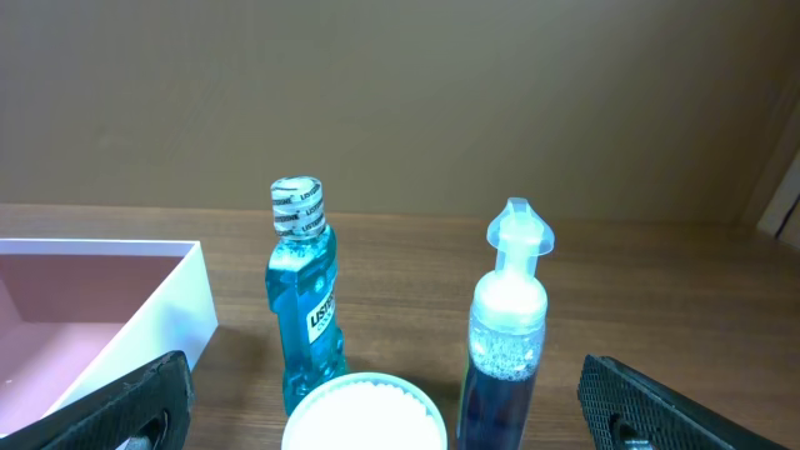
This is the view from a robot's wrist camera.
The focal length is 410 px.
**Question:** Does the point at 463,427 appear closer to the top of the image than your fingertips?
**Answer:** nope

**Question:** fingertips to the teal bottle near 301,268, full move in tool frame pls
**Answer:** 58 millimetres to the left, then 55 millimetres down, then 140 millimetres forward

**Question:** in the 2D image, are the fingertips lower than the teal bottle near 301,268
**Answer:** yep

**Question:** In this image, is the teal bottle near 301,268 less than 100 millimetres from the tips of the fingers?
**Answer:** nope

